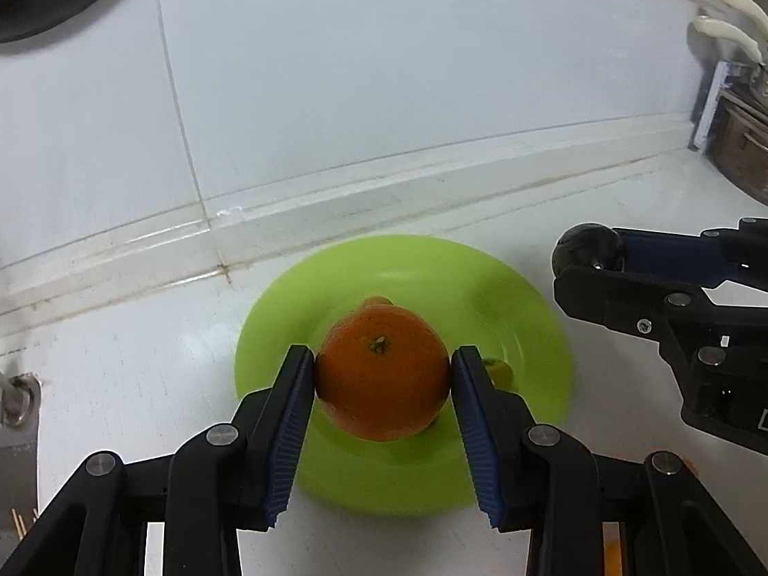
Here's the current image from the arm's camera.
Which 3D move takes the dark round fruit seen at (594, 246) to the green plate seen at (461, 290), stated as camera left/right, up/down and forward/back distances? Answer in inches. Use signs: + is right and up and forward.
=> [-0.6, -1.3, 7.0]
Is the orange seen at (381, 366) more than 0.62 in in width? (yes/no)
=> yes
hey, quick one: if someone slid the orange seen at (381, 366) over to the green plate seen at (461, 290), would it be getting closer to the camera or farther from it?
=> farther
From what you can see on screen, is the orange seen at (381, 366) up or down from the dark round fruit seen at (594, 246)?
=> down
